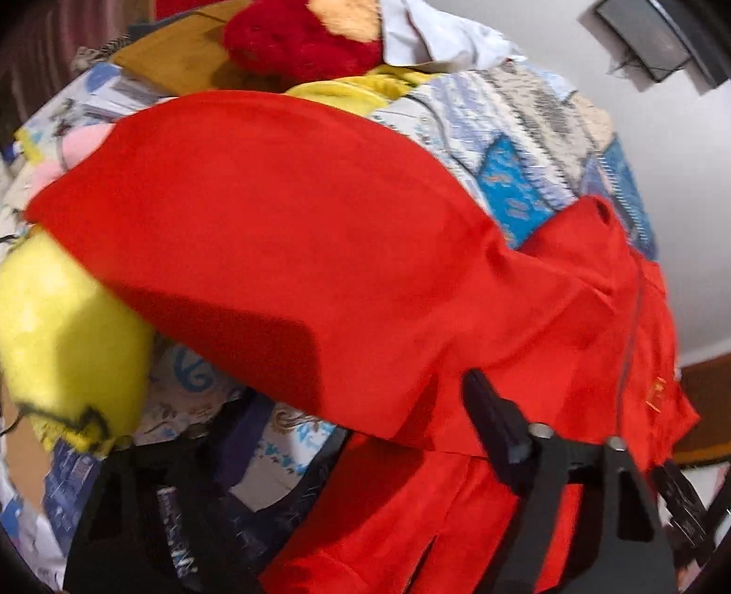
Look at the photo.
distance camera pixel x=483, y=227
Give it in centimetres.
15.9 cm.

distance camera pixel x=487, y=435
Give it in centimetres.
7.4 cm.

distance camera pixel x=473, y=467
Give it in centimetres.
16.4 cm.

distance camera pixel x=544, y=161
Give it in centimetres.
29.5 cm.

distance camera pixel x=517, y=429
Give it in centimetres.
6.7 cm.

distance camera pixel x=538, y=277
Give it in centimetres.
16.6 cm.

